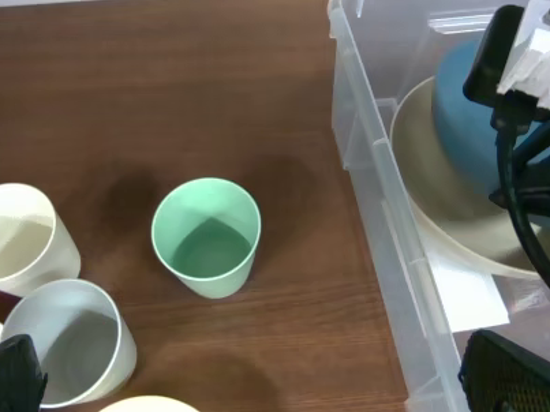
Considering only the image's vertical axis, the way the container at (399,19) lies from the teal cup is up.
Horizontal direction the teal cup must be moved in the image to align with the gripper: right.
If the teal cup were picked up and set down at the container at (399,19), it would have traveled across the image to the right.
